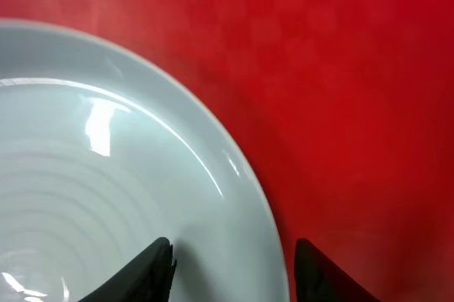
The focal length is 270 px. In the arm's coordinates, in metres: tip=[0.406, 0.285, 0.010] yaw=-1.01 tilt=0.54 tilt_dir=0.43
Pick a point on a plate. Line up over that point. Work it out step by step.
Plate: pixel (109, 168)
Where the gripper would land: (230, 245)
Error right in the picture ≈ -0.048 m
Error up in the picture ≈ 0.029 m
Picture right, in the arm's axes = (cos(yaw), sin(yaw)) = (cos(-1.01), sin(-1.01)) = (0.532, -0.847)
Picture up, in the arm's axes = (-sin(yaw), cos(yaw)) = (0.847, 0.532)
Move = error right × picture right + error up × picture up = -0.048 × (0.532, -0.847) + 0.029 × (0.847, 0.532) = (-0.001, 0.056) m
Target = tip + move = (0.406, 0.285) + (-0.001, 0.056) = (0.405, 0.341) m
Distance to move = √((-0.001)² + 0.056²) = 0.056 m
Lined up before moving (within 0.02 m)? 0.056 ≥ 0.02, so no
